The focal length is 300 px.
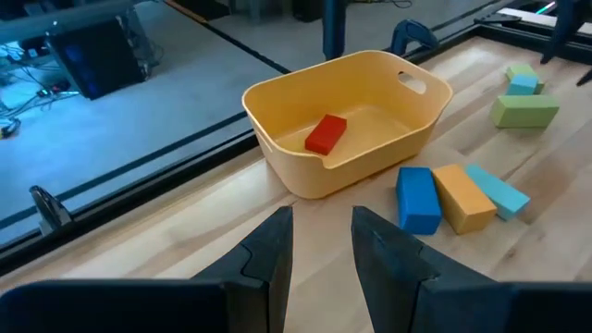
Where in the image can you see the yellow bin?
(277, 139)

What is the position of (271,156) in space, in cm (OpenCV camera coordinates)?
(-2.7, -1.3, 31.0)

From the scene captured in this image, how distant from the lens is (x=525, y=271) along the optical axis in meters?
0.247

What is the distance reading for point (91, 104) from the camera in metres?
2.344

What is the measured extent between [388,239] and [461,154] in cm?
32.7

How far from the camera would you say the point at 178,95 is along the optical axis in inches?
91.57

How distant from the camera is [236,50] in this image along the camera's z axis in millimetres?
2852

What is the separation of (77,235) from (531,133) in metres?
0.537

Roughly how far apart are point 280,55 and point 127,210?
2.577 m

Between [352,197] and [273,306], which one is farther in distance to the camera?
[352,197]

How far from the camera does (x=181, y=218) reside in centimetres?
31.9

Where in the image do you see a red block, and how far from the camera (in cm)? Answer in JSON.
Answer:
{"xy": [326, 132], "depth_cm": 37.6}

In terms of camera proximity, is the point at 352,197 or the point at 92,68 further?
the point at 92,68

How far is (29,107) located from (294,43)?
7.486 feet

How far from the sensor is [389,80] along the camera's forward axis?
38.6cm

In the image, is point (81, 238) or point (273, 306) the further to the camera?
point (81, 238)

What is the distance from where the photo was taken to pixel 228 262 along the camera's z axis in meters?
0.066

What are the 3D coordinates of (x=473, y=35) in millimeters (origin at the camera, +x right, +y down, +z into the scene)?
(344, -262, 583)

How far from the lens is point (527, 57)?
1.670ft
